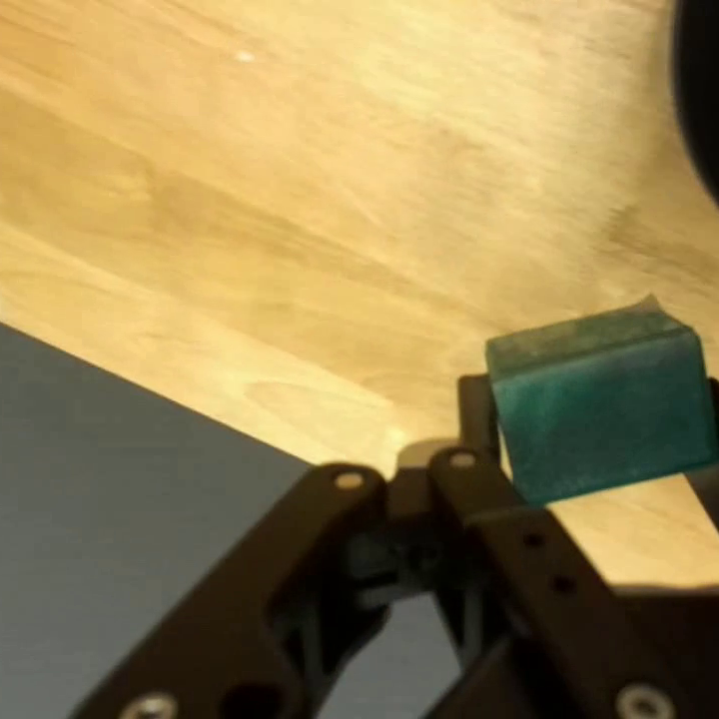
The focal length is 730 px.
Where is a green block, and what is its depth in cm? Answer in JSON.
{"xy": [610, 414], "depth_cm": 14.3}
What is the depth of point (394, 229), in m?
0.346
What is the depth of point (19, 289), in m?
0.426
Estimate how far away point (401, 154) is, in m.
0.326
